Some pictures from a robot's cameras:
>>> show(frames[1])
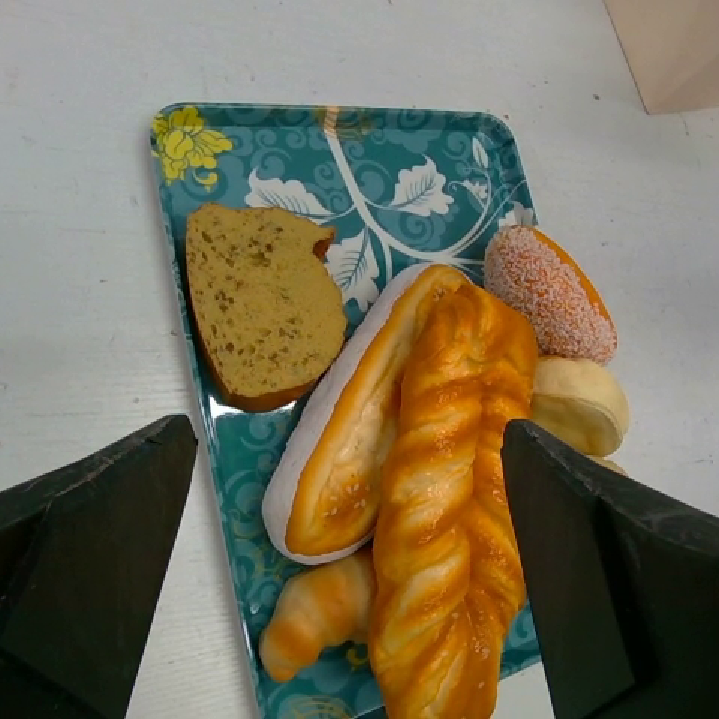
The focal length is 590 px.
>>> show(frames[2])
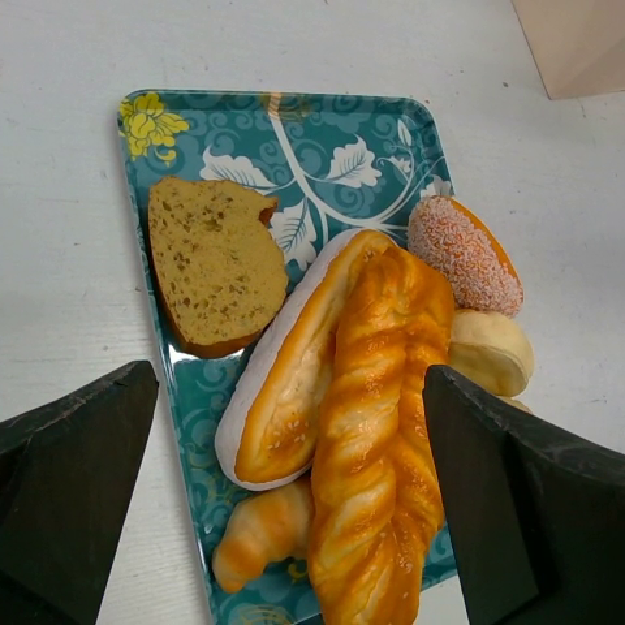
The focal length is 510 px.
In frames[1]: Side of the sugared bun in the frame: right.
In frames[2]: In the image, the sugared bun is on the right.
